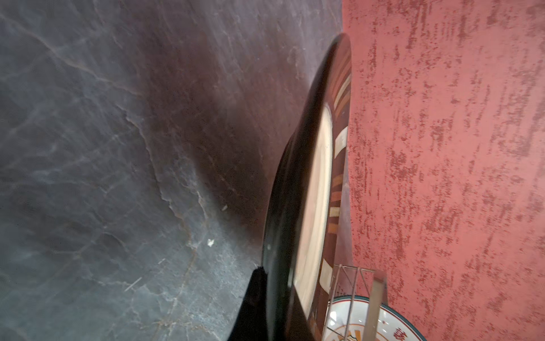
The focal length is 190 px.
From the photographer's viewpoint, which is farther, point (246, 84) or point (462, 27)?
point (462, 27)

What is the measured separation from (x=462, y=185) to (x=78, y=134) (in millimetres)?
570

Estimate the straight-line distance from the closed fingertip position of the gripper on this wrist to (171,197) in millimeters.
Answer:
84

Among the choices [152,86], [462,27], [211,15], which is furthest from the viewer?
[462,27]

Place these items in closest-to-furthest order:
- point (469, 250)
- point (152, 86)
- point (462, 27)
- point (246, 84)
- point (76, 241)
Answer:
point (76, 241), point (152, 86), point (246, 84), point (462, 27), point (469, 250)

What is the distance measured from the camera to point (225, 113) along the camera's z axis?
0.158m

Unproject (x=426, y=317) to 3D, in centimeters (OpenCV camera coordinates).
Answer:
(48.2, 42.7, 58.9)

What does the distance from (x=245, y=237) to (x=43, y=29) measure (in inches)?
7.10

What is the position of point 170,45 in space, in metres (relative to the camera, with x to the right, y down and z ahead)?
(-0.064, -0.074, 0.122)

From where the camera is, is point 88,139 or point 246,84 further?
point 246,84

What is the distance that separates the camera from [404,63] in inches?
14.26

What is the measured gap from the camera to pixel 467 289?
0.474 m

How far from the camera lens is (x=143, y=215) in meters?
0.119

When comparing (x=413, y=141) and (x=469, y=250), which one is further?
(x=469, y=250)

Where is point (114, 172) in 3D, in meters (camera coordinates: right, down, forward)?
(-0.086, 0.002, 0.106)

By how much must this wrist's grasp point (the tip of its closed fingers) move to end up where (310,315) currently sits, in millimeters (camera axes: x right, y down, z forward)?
(36, 66, 70)

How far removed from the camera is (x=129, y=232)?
0.114 meters

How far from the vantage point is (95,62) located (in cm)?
9.6

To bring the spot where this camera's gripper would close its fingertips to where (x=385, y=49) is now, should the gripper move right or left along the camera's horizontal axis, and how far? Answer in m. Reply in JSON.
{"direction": "right", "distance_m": 0.224}

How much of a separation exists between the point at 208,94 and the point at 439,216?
0.549 m

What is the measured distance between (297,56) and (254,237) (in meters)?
0.208

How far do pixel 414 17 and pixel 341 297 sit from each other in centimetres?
45.6

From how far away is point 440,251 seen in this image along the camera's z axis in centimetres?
47.3

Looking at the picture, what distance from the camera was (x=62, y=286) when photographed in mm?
94

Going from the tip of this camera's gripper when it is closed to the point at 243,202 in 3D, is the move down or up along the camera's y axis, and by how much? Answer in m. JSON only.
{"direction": "up", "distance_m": 0.020}

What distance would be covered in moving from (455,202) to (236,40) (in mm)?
521

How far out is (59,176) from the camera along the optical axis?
0.294 feet
